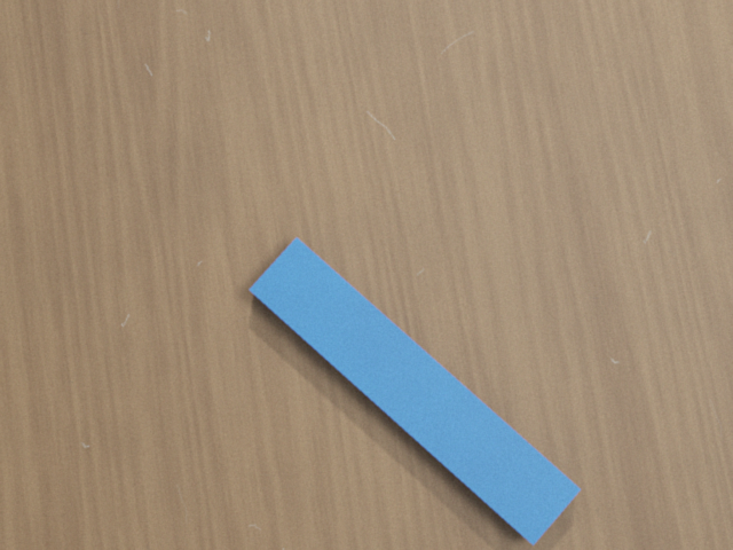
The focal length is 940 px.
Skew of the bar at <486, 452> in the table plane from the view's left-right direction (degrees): 42°
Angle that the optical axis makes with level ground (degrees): 83°
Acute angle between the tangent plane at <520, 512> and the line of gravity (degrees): 90°
